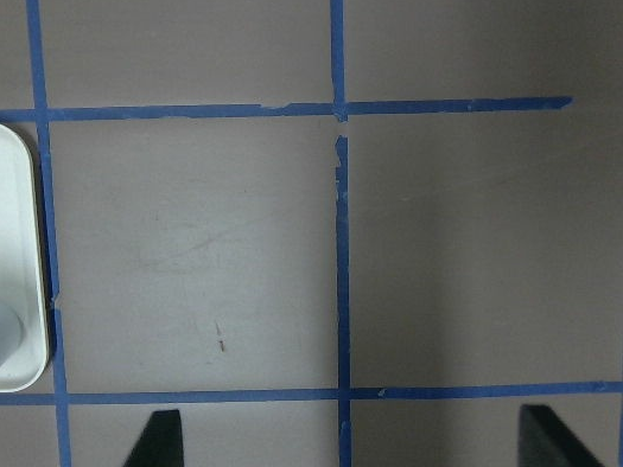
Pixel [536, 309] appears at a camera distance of 46.4 centimeters.
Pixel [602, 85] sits 43.9 centimeters from the camera.
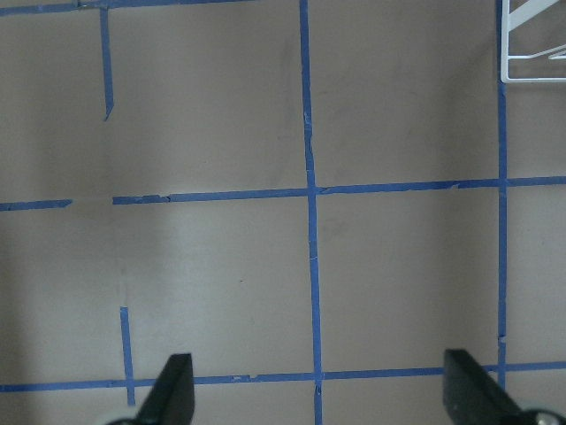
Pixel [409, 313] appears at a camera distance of 52.6 centimeters.
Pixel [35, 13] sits 49.9 centimeters from the camera.
